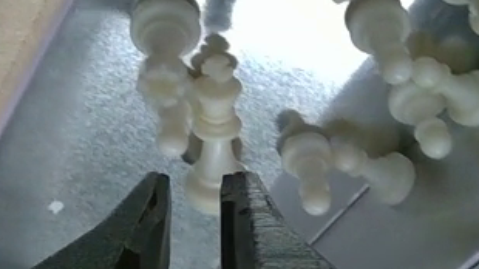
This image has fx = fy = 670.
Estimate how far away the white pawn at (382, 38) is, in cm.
16.7
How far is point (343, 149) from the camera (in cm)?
19.2
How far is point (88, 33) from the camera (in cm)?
17.1
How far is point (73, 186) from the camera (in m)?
0.202
